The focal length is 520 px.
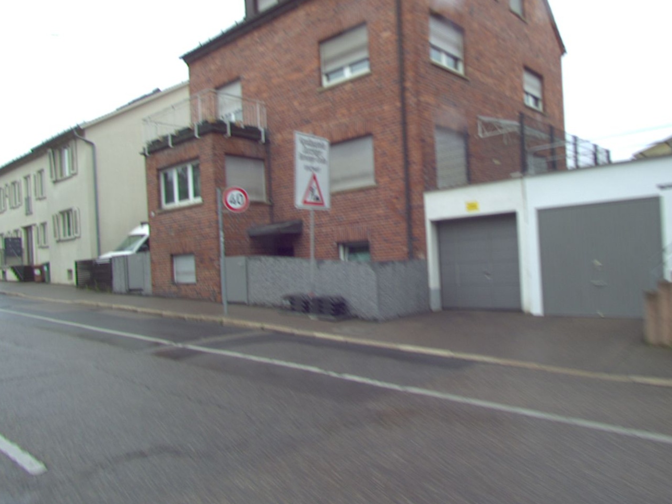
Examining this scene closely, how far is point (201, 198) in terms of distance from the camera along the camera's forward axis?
15.6 meters

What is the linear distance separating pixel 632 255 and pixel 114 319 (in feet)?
37.9

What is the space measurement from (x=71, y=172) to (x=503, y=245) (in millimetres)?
19594

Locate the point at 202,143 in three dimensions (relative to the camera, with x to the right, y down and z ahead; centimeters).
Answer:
(-382, -303, 1521)

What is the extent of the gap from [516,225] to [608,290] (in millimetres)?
2356

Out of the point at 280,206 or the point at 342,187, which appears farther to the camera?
the point at 280,206

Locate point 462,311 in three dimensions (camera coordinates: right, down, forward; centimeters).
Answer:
(294, 134, 1195)

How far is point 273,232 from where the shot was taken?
14.8 m

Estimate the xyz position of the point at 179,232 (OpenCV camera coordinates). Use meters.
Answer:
(-4.78, -0.60, 16.24)

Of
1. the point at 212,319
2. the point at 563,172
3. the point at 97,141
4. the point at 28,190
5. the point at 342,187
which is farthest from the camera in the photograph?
the point at 28,190

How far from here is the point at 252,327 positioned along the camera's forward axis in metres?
11.0

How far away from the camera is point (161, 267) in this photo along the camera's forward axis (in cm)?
1698

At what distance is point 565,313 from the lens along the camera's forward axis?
33.3 ft

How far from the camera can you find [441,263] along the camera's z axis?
12494 mm

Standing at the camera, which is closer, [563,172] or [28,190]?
[563,172]

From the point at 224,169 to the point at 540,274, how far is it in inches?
360

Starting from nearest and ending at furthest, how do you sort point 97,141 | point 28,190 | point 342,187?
point 342,187, point 97,141, point 28,190

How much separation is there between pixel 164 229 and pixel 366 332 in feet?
30.5

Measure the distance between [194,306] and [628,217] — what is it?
35.0ft

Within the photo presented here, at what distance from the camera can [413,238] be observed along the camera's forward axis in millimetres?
12592

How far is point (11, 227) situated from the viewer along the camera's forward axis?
109ft

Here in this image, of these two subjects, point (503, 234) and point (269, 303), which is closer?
point (503, 234)

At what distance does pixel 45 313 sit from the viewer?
1479cm
